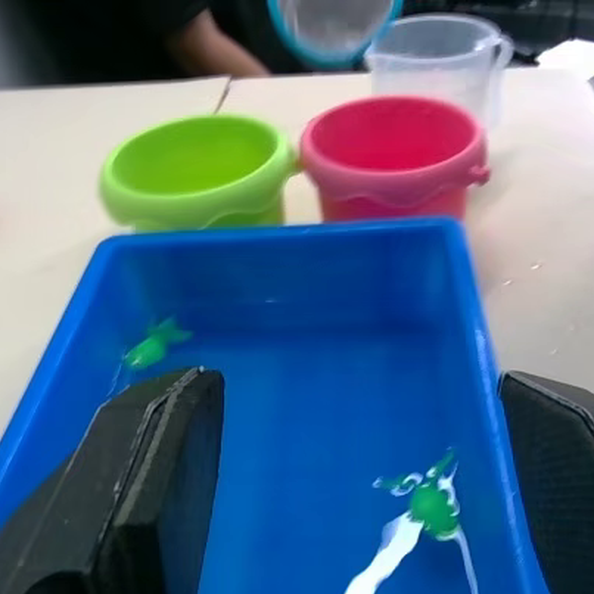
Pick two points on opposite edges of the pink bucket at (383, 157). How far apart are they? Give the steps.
Real span ≈ 11.0 cm
Opposite edges: (301, 160), (487, 155)
Apparent span = √((487 - 301)² + (160 - 155)²) = 186 px
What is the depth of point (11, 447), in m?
0.23
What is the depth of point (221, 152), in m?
0.39
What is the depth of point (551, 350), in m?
0.34
